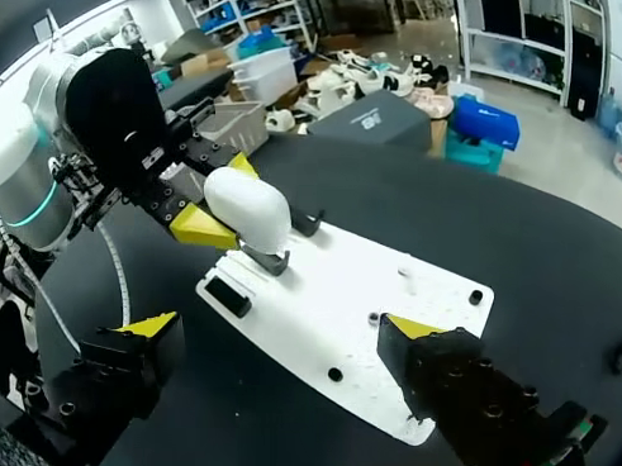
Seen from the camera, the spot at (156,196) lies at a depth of 144 mm.
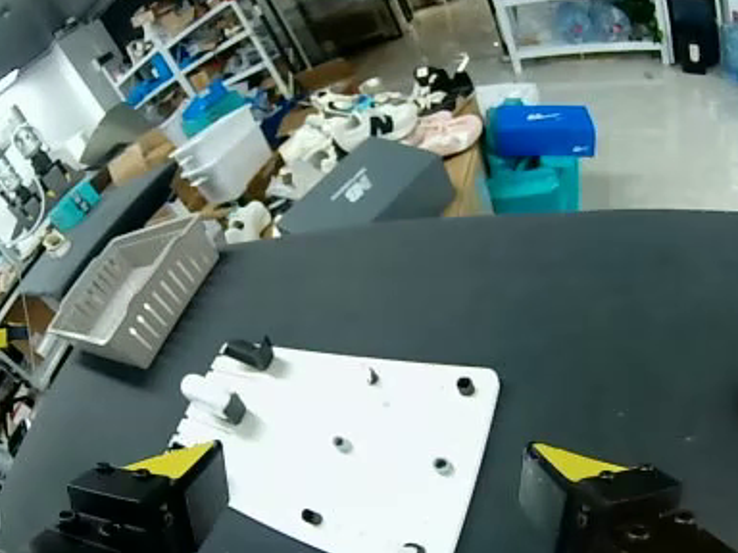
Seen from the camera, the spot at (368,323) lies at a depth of 377 mm.
